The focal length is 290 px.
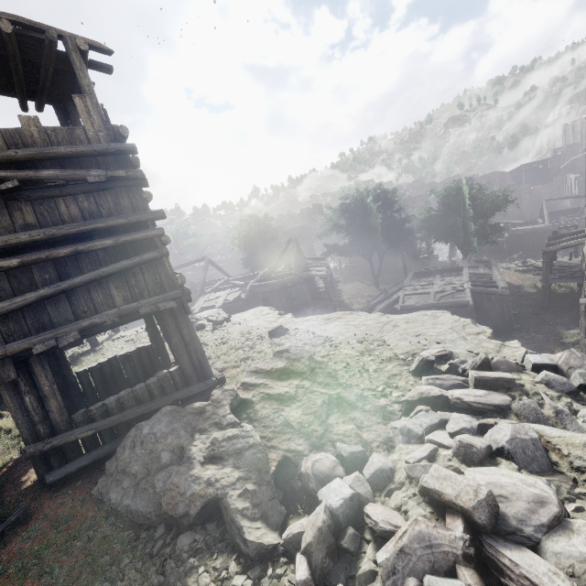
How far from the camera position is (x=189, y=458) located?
191 inches

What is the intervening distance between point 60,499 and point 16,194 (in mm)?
5767

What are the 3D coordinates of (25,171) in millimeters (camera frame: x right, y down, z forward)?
(-4963, -2248, 5430)

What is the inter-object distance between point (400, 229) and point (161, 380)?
116 feet

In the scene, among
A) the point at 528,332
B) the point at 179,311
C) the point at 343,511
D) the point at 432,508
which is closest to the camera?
the point at 432,508

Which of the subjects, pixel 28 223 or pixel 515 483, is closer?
pixel 515 483

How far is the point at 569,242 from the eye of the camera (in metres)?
20.7

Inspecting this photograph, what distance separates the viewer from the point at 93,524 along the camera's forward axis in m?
4.73

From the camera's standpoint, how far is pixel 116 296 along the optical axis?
6453 mm

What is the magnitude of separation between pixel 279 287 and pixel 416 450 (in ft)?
71.3

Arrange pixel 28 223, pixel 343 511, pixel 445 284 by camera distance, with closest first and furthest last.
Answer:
1. pixel 343 511
2. pixel 28 223
3. pixel 445 284

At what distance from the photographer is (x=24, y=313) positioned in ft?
18.3

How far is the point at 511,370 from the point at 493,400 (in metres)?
1.30

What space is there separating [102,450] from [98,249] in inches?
166

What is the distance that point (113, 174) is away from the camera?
5.88 m

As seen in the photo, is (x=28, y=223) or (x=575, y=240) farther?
(x=575, y=240)

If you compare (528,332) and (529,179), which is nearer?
(528,332)

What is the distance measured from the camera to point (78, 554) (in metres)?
4.32

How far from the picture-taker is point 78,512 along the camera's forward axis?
16.5 ft

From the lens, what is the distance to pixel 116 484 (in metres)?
5.22

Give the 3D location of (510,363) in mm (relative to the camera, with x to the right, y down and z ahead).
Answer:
(4244, 1385, 5719)

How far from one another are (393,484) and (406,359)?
12.5 feet

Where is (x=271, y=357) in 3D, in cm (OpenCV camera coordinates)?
(-46, 138, 627)
